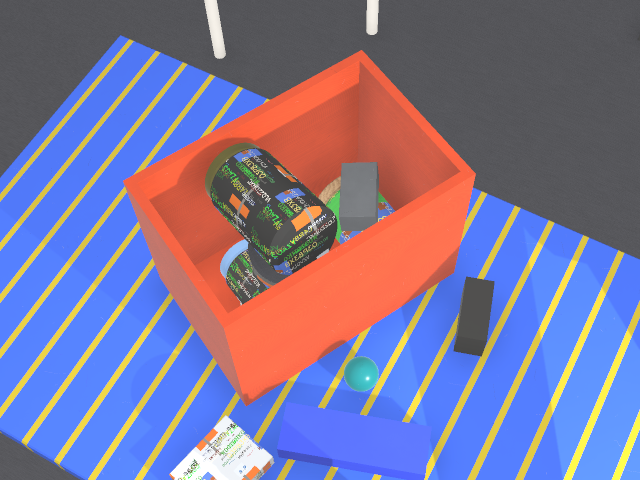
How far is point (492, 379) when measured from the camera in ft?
3.51

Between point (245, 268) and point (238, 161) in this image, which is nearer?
point (238, 161)

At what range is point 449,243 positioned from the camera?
3.454ft

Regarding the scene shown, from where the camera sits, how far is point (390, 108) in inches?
40.07

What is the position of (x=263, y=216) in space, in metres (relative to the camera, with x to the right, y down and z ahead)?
(-0.056, -0.023, 0.920)

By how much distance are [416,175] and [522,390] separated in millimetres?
274

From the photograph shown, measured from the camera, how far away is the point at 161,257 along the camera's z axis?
1.01 m

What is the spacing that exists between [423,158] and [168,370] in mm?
383

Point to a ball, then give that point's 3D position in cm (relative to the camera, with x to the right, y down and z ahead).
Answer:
(361, 373), at (4.6, 14.9, 103.7)

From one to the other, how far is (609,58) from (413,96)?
0.49 m

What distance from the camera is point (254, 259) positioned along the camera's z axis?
100.8 cm

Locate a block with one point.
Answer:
(354, 442)

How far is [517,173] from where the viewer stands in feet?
6.87

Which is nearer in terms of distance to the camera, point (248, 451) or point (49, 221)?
point (248, 451)

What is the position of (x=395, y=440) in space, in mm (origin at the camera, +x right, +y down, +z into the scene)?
(82, 217, 1006)

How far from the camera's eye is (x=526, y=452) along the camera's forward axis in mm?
1028

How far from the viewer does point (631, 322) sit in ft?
3.61

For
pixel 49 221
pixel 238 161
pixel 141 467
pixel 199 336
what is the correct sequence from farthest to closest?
pixel 49 221 > pixel 199 336 > pixel 141 467 > pixel 238 161

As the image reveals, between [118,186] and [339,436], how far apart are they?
1.472ft
